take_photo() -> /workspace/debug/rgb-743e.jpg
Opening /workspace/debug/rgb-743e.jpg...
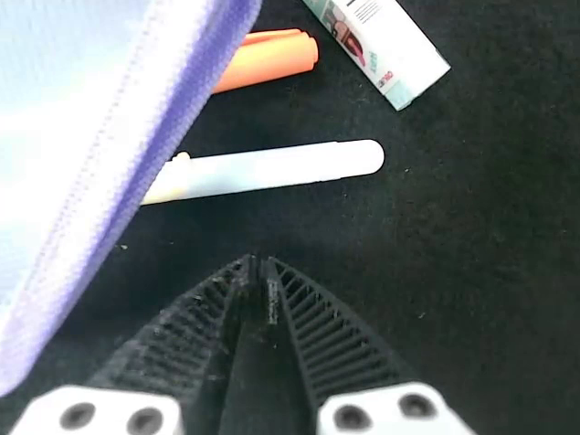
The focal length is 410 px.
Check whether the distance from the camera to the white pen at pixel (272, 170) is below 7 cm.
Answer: Nope.
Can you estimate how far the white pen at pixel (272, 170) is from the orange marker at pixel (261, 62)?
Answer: Roughly 3.7 cm in a straight line.
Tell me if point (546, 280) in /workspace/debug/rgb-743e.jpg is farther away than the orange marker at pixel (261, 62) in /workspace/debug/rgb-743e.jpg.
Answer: Yep.
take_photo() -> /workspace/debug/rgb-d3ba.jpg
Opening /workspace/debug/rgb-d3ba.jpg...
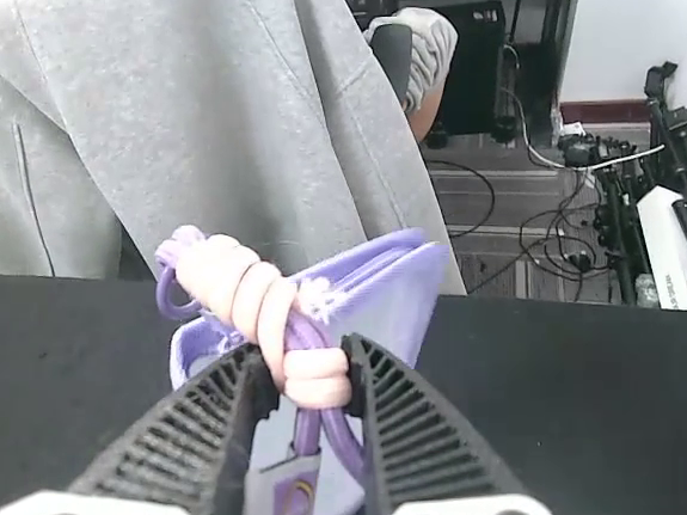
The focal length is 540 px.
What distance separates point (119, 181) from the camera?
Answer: Point (119, 181) sits about 55.7 cm away.
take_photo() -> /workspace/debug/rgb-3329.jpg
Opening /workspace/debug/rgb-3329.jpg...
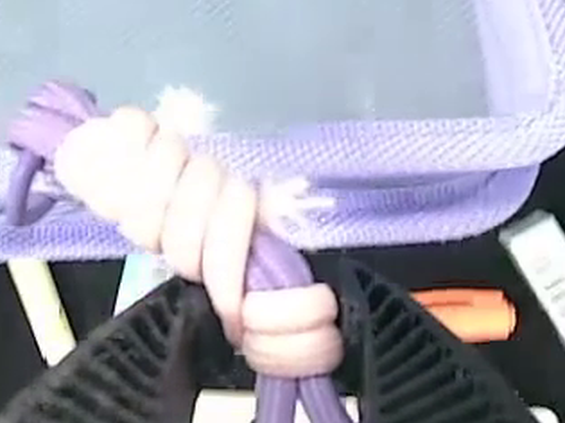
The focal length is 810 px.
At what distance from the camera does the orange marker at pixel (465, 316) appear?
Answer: 26.2 cm, roughly.
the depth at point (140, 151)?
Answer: Approximately 12.7 cm.
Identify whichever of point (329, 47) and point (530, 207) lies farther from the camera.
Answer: Looks like point (530, 207).
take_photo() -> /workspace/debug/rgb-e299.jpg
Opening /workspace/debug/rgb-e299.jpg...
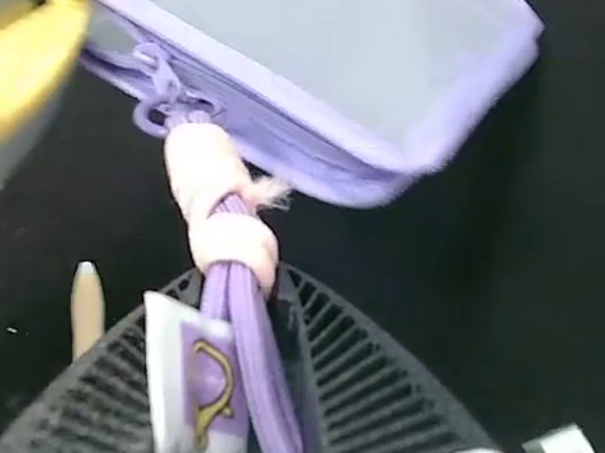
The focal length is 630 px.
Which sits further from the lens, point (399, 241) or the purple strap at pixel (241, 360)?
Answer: Point (399, 241) is deeper.
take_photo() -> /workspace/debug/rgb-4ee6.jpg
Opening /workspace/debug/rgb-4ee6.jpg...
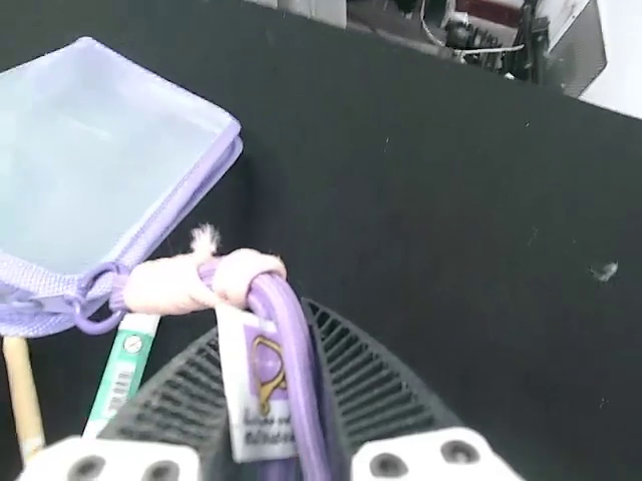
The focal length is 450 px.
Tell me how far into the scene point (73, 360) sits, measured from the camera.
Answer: About 25.7 cm.
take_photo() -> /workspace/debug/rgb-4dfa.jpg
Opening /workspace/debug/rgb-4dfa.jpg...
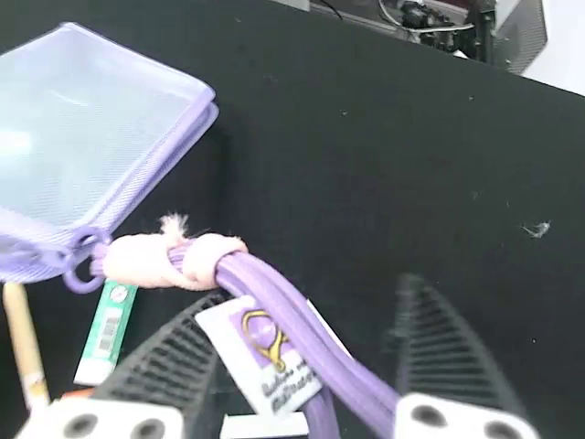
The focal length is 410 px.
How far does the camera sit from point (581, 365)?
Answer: Somewhere near 28.6 cm.
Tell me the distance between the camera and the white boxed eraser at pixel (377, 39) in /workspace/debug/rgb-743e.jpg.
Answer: Approximately 14.3 cm.
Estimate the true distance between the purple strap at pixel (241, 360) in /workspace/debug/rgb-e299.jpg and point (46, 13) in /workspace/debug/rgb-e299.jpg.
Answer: Roughly 13.7 cm in a straight line.
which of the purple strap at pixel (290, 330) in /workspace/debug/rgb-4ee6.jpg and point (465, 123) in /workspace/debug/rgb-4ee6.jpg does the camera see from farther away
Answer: Point (465, 123) in /workspace/debug/rgb-4ee6.jpg lies farther out.
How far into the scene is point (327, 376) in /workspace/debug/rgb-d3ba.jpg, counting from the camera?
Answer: 12.2 cm or so.
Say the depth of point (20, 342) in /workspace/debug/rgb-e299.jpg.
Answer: Roughly 24.6 cm from the viewpoint.
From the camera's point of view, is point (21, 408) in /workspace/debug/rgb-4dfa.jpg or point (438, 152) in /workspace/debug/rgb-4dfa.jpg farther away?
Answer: It's point (438, 152) in /workspace/debug/rgb-4dfa.jpg.
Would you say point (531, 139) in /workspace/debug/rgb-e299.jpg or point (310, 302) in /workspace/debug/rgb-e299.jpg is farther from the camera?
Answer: Point (531, 139) in /workspace/debug/rgb-e299.jpg is the farther one.
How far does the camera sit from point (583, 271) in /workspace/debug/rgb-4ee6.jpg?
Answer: Around 31.3 cm.
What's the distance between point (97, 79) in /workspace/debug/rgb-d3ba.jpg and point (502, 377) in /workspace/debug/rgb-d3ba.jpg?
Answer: The distance is about 44.7 cm.
